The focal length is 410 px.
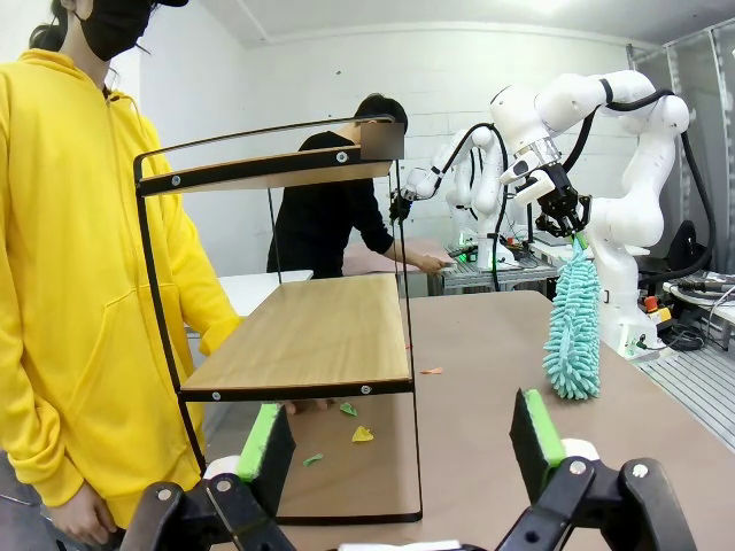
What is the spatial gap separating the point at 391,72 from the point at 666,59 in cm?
254.1

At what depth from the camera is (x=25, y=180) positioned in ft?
1.01

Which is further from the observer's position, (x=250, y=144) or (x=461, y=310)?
(x=250, y=144)

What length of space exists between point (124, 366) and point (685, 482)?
66.1 cm

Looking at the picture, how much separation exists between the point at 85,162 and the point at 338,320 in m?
0.36

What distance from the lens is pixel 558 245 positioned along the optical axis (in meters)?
2.23

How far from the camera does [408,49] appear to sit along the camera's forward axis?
322.6 cm

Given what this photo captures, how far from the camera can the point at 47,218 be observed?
1.113 ft

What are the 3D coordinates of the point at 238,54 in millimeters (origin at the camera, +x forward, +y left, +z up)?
(3000, 1179, 2073)

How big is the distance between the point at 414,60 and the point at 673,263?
266.9 centimetres

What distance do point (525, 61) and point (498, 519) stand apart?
12.959ft

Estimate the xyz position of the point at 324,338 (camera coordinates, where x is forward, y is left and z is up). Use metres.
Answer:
(0.424, 0.053, -0.043)

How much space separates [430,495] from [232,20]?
134.79 inches

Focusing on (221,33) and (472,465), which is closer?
(472,465)

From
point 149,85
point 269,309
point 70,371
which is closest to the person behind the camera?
point 70,371

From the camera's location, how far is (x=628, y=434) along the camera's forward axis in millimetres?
430

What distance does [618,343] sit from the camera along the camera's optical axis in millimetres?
890

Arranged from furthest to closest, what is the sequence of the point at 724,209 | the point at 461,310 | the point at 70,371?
the point at 724,209 → the point at 461,310 → the point at 70,371

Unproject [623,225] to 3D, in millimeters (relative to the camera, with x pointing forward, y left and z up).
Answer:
(818, -560, 161)

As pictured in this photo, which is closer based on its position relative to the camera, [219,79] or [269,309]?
[269,309]

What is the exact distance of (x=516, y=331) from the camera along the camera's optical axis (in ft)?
2.67

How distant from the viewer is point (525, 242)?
2.40m

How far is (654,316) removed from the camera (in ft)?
3.19
